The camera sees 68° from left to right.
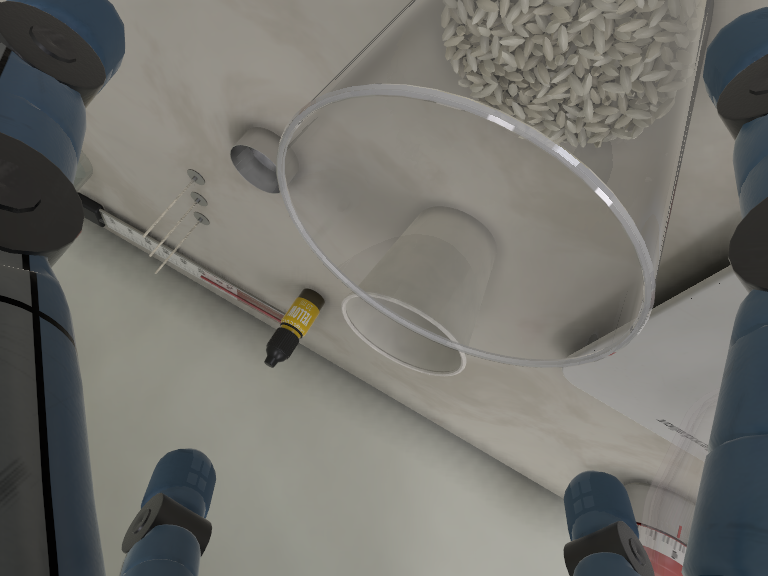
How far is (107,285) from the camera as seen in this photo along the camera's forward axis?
0.59 metres

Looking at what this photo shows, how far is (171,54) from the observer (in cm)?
31.5

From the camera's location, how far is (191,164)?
405 mm

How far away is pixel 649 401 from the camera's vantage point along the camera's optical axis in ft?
1.09

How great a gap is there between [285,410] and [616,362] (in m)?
0.36

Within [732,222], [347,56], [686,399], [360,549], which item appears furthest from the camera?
[360,549]

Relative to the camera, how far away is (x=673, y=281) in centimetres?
27.1

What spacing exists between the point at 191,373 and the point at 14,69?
21.01 inches

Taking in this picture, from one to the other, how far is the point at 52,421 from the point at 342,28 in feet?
0.75

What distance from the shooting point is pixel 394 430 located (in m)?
0.60

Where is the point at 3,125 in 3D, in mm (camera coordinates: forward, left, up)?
(68, 45, 19)

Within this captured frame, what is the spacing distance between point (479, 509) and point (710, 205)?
0.44 m

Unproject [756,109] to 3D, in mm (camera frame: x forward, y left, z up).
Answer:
(80, -52, 25)

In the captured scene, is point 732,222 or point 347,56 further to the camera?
point 347,56

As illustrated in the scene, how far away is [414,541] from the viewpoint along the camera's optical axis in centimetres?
55.9

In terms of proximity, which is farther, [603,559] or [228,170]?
[228,170]

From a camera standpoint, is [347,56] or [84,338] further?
[84,338]

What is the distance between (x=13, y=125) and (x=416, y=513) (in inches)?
22.17

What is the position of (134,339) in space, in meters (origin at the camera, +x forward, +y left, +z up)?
(0.576, 0.251, -0.052)

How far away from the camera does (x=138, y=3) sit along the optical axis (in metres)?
0.29

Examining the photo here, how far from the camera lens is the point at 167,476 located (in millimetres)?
160

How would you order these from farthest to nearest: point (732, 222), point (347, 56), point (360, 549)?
point (360, 549) > point (347, 56) > point (732, 222)

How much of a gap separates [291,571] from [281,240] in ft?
1.02
